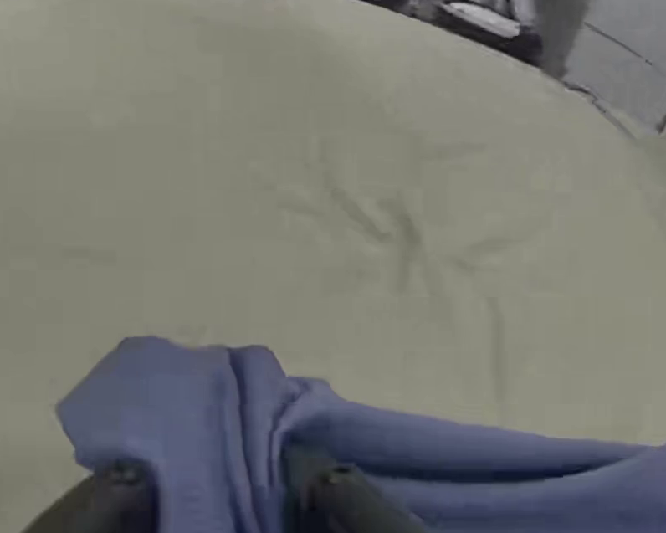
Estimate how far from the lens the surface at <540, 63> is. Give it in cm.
It's about 321cm away.
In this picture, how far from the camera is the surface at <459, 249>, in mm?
Maybe 344mm.
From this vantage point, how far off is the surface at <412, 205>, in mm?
That's 363mm.
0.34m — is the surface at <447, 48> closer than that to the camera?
no
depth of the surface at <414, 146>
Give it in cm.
That's 44cm.
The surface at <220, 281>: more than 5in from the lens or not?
yes
